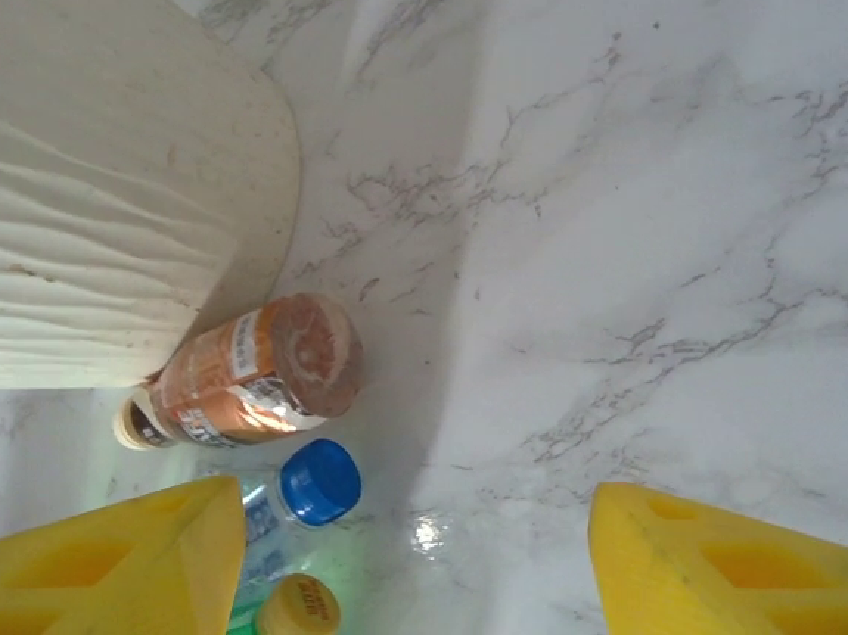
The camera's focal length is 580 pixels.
How far is the blue cap at (x=320, y=481) in front of your fingers, counting only the direction they point (inches)? Round it.
Answer:
4 inches
find the forward offset of the copper-brown bottle from the fingertips along the gripper's axis
Give it in inches. Round it.
Answer:
5 inches
How distant is the yellow cap at (x=297, y=606) from the gripper fingertips (inches)? Round it.
Answer:
7 inches
